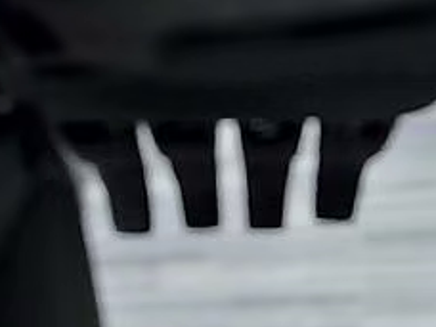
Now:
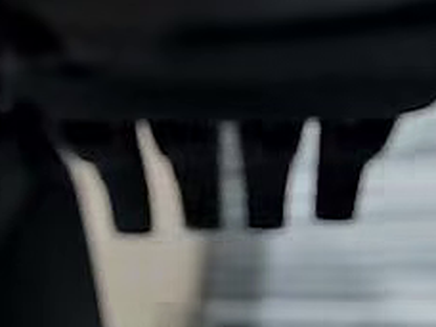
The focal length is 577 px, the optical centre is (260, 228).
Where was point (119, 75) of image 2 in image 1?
on the gripper
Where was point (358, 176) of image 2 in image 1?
on the gripper
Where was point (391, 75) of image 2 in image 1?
on the gripper
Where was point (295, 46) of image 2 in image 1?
on the gripper
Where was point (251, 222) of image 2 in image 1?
on the gripper
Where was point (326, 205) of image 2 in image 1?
on the gripper
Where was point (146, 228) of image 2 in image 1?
on the gripper
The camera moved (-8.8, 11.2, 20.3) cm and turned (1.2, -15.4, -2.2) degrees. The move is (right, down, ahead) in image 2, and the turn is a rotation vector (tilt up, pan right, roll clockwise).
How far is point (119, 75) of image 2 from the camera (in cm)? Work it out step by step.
Match in image 1: it moves with the camera, so can't triangulate
Estimated depth ≈ 6.6 cm
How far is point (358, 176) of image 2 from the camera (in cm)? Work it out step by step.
Match in image 1: it moves with the camera, so can't triangulate
Estimated depth ≈ 12.1 cm
